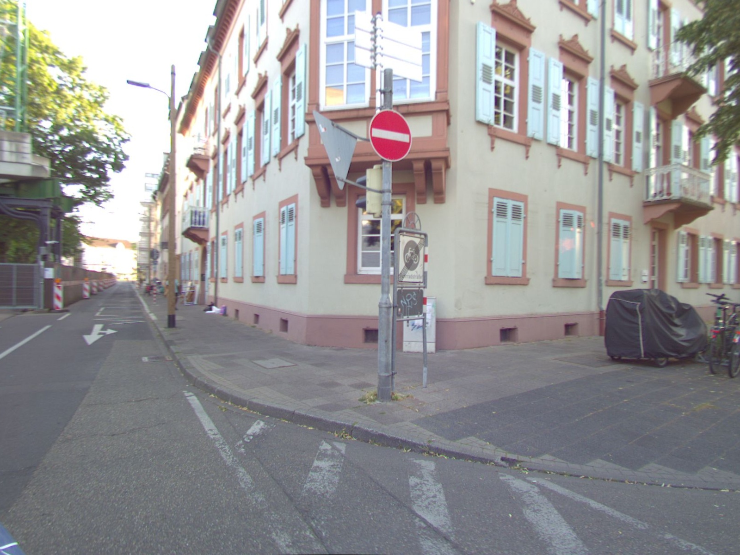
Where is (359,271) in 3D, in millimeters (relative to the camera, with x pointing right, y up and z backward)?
(-229, 127, -9567)

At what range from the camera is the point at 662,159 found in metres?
15.2

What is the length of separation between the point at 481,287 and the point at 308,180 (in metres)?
4.17

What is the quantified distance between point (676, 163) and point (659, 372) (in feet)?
34.1

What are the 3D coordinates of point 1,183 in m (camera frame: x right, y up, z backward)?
(-21.17, 5.22, -24.99)

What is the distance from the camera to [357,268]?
9555mm

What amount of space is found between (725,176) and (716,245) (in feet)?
8.31

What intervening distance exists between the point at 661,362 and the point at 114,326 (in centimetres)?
1453

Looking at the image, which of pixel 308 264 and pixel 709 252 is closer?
pixel 308 264

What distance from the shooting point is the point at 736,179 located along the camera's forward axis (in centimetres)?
1888

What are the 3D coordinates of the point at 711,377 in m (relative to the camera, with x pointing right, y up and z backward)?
(5.18, -1.47, -7.44)

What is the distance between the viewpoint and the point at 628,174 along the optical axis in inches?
525

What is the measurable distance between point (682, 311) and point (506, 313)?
3126mm

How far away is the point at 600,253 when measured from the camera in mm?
12236

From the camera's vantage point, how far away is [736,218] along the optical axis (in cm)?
1913

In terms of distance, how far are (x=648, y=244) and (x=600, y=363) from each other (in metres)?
7.71

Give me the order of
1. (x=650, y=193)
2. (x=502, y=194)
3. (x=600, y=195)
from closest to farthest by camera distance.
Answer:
(x=502, y=194) → (x=600, y=195) → (x=650, y=193)

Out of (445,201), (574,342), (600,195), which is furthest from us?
(600,195)

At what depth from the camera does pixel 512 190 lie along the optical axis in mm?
10126

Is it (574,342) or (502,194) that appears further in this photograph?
(574,342)

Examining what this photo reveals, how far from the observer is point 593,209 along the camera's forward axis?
12268 mm

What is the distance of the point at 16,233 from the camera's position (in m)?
40.9

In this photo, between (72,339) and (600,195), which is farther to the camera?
(600,195)
